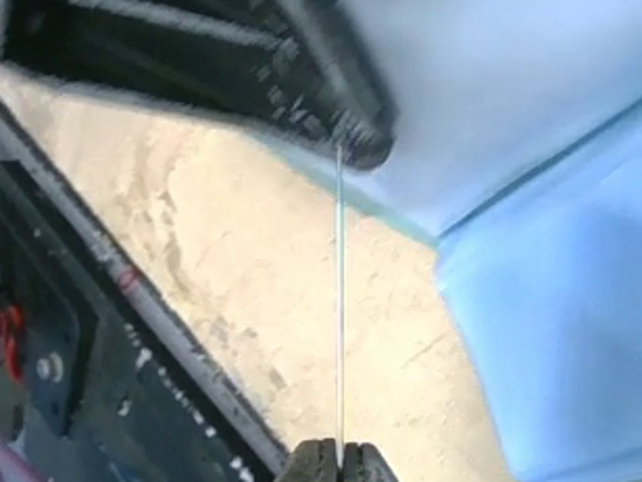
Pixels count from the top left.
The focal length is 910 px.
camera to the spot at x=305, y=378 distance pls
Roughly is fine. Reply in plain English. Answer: The distance from the camera to the spot at x=305, y=378 comes out to 29 centimeters.
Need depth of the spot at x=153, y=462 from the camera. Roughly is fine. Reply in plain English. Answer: The spot at x=153, y=462 is at a depth of 37 centimeters.
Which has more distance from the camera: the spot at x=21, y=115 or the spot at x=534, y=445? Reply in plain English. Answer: Ranking the spot at x=534, y=445 and the spot at x=21, y=115 by depth, the farther comes out as the spot at x=21, y=115.
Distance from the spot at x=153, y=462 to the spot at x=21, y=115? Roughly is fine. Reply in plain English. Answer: The straight-line distance between the spot at x=21, y=115 and the spot at x=153, y=462 is 19 centimeters.
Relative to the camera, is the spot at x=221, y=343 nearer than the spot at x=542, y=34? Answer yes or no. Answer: no
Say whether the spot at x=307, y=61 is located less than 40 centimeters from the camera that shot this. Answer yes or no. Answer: yes
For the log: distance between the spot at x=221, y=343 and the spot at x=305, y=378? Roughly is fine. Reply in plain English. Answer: In the real scene, the spot at x=221, y=343 and the spot at x=305, y=378 are separated by 5 centimeters, point to point.
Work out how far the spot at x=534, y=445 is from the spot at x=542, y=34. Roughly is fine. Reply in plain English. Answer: A string stretched from the spot at x=534, y=445 to the spot at x=542, y=34 would measure 9 centimeters.
